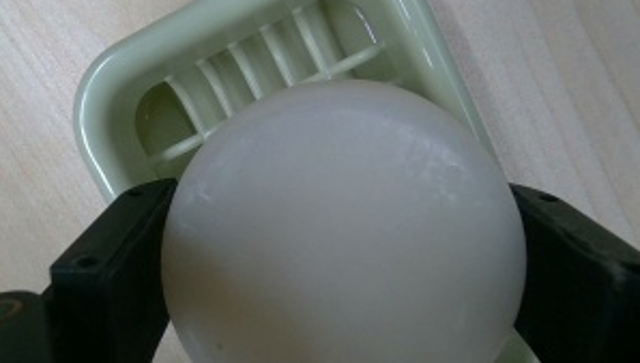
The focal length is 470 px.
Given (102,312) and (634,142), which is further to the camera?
(634,142)

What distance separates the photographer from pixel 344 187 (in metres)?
0.075

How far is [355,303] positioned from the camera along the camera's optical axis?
78 millimetres

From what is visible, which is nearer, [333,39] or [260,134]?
[260,134]

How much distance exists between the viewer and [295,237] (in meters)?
0.076

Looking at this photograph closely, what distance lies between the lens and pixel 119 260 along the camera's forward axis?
0.221 feet

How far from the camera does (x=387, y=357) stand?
0.080 meters

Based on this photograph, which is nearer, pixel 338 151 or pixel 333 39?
pixel 338 151

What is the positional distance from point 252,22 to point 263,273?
0.059 m

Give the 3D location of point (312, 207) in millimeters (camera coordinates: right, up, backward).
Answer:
(-1, -4, -75)

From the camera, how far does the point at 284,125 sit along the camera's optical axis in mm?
74

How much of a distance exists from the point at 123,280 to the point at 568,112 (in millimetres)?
127

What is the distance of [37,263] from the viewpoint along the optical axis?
142mm

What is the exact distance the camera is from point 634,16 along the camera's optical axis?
0.435ft

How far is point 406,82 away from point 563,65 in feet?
0.177

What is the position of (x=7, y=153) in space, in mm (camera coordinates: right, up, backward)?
(-95, 8, -135)

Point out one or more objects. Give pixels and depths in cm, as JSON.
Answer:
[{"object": "tray", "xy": [114, 86], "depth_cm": 10.5}, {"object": "white ball", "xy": [340, 256], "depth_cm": 7.6}]
